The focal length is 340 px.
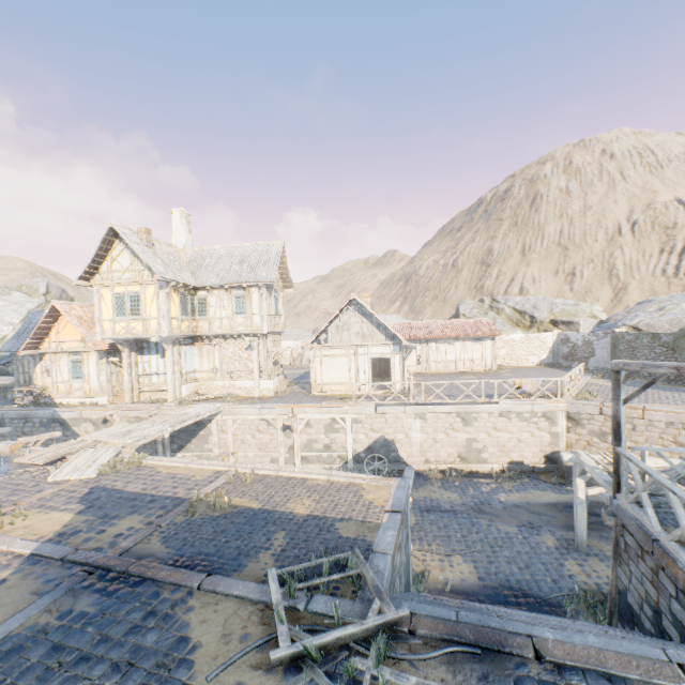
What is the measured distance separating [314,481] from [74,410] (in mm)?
17701

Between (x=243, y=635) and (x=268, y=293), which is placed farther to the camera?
(x=268, y=293)

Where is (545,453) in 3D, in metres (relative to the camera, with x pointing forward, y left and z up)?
(16.56, -9.81, -5.36)

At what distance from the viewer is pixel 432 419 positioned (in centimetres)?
1711

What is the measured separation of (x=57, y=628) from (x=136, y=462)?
638 centimetres

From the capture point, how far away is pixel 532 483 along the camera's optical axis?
1537cm

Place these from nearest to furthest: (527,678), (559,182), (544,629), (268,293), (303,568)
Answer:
1. (527,678)
2. (544,629)
3. (303,568)
4. (268,293)
5. (559,182)

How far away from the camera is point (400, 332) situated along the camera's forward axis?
30.2 meters

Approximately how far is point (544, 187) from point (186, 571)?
91652 mm

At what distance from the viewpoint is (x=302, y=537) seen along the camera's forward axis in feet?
21.4

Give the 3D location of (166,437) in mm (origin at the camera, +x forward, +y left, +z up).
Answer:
(18625, 9574, -5151)

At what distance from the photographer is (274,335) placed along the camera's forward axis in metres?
23.2

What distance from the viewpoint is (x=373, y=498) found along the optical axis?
7.94m

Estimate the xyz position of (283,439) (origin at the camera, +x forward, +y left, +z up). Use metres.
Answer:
(17.89, 3.10, -5.06)

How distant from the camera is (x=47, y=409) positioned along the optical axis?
1950 cm

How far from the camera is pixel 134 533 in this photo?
22.4ft

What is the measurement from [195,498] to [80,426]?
16.0 m

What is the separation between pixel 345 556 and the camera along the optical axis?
18.7 feet

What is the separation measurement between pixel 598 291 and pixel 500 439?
147ft

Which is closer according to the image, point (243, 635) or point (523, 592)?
point (243, 635)

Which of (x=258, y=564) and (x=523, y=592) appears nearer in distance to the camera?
(x=258, y=564)

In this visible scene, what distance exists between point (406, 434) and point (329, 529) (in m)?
11.1

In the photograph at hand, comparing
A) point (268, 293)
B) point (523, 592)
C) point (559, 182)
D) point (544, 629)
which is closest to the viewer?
point (544, 629)
